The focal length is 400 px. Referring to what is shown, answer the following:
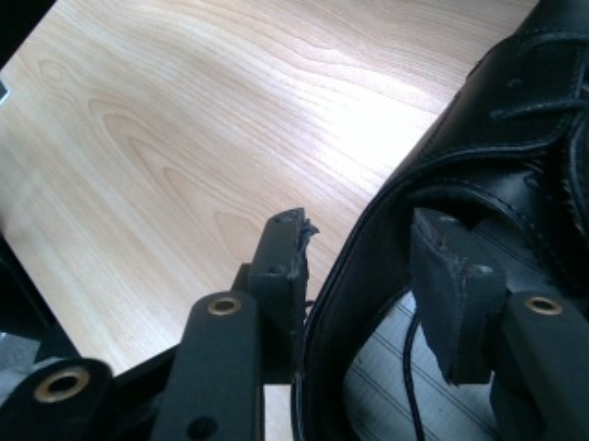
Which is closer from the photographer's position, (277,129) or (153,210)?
(277,129)

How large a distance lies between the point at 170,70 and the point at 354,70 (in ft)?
0.497

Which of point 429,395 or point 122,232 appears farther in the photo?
point 122,232

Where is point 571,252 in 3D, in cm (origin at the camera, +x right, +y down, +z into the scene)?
(5.6, 0.7, 7.6)

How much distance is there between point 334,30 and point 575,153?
22.3 cm

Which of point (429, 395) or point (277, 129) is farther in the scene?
point (277, 129)

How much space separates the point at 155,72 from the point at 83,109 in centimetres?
7.4

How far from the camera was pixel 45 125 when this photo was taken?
1.184 feet

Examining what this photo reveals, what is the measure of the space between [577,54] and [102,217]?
0.971ft

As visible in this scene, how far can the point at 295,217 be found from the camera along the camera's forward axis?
0.344 feet

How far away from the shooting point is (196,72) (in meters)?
0.303

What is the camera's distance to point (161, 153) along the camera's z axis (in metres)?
0.294

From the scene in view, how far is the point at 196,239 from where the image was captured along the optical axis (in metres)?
0.259

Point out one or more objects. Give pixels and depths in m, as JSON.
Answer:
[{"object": "shoe", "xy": [562, 157], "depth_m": 0.075}]

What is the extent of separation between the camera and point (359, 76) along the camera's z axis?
243 mm

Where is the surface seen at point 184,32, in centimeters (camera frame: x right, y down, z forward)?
(-8.6, -14.9, 32.3)

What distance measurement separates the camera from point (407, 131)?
22.0cm

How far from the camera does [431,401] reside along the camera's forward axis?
0.175 meters
